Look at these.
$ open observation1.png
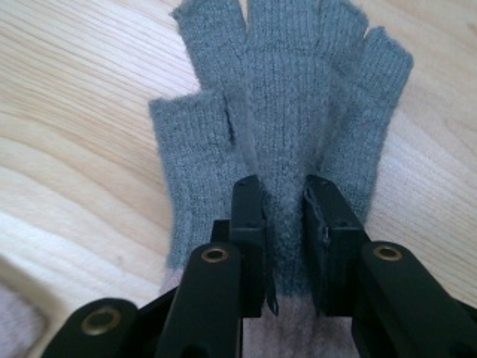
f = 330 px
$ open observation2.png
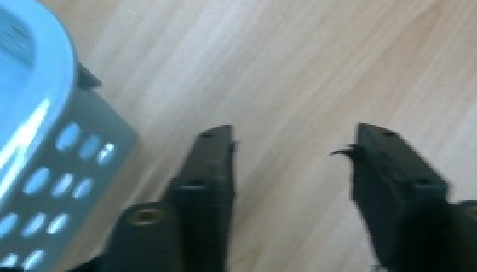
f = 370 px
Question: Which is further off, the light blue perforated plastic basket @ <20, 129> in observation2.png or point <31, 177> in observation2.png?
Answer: Point <31, 177> in observation2.png

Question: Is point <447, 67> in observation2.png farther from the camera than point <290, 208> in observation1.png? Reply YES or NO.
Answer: YES

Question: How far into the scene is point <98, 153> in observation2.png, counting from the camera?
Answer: About 5.4 inches

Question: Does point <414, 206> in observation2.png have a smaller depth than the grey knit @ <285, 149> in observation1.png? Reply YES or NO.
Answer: YES

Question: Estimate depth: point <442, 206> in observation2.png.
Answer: About 2.9 inches

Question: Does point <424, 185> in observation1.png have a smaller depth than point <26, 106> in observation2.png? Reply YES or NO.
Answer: NO

